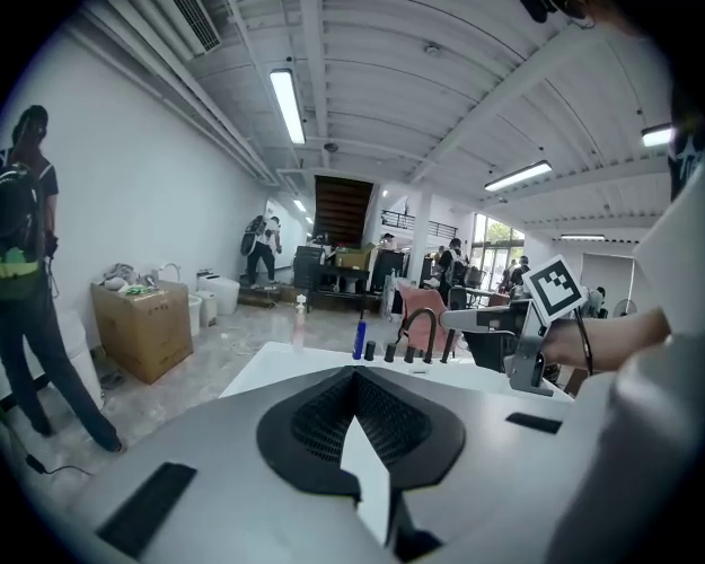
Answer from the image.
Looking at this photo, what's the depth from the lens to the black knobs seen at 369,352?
75 cm or so.

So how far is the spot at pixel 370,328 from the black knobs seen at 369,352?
It's about 190 cm.

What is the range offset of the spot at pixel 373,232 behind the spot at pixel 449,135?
The spot at pixel 373,232 is farther by 186 cm.

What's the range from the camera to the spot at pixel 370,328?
Estimated at 259 cm.

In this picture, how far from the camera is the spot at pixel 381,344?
About 212 cm from the camera.

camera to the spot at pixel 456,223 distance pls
Roughly 656 cm.

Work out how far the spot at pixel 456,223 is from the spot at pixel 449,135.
About 591 cm apart.

